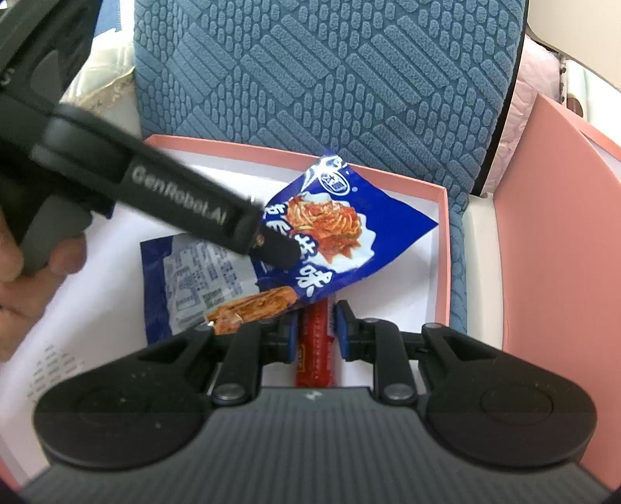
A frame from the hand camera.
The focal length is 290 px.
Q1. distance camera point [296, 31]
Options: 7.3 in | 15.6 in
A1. 7.3 in

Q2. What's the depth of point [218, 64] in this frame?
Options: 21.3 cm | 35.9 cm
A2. 21.3 cm

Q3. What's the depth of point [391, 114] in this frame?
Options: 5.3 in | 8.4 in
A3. 8.4 in

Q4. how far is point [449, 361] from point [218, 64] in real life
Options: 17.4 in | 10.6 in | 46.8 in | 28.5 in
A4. 10.6 in

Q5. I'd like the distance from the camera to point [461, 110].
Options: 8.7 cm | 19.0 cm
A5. 19.0 cm

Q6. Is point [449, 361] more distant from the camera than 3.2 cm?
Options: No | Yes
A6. Yes

